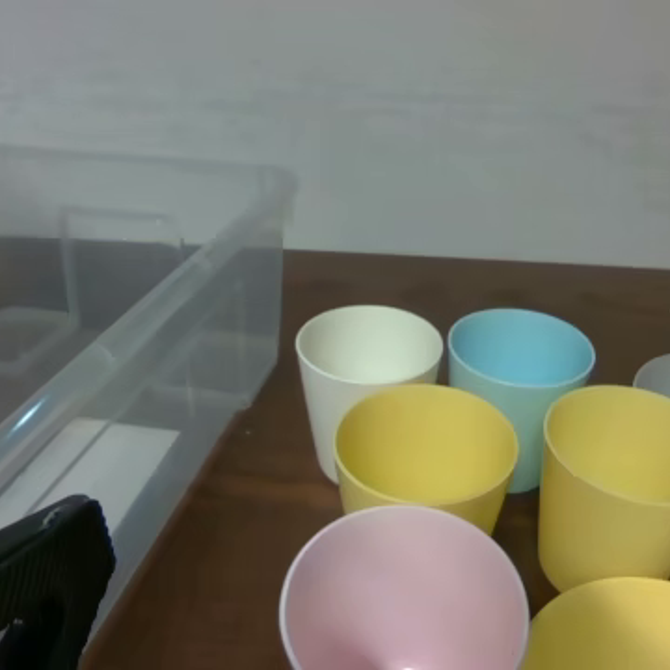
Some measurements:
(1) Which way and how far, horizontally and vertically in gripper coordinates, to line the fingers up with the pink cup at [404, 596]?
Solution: 0.5 centimeters to the right, 11.6 centimeters down
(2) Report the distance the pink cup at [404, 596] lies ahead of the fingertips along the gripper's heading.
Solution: 9.6 centimeters
